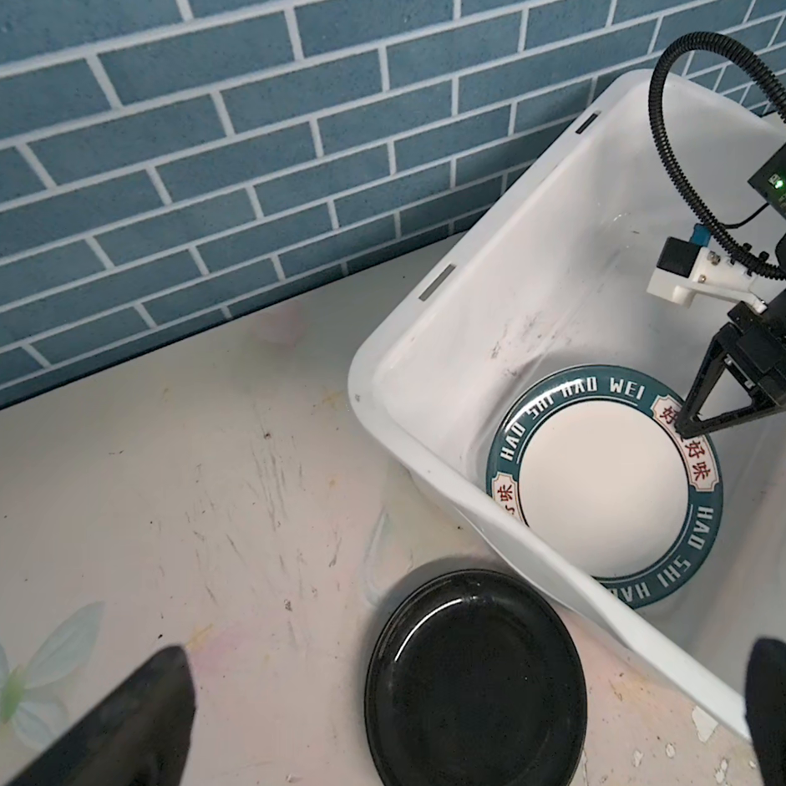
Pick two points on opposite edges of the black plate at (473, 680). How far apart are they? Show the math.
Actual span ~ 14.9 cm
Opposite edges: (366, 683), (584, 683)
Span in the image = 584 - 366 = 218 px
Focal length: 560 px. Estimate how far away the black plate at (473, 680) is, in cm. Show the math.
Depth = focal length * actual span / span in the image = 560 * 14.9 / 218 = 38.3 cm
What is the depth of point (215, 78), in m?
0.383
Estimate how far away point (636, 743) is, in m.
0.385
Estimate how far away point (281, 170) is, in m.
0.466
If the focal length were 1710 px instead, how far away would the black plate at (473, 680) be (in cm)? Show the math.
Depth = focal length * actual span / span in the image = 1710 * 14.9 / 218 = 116.9 cm
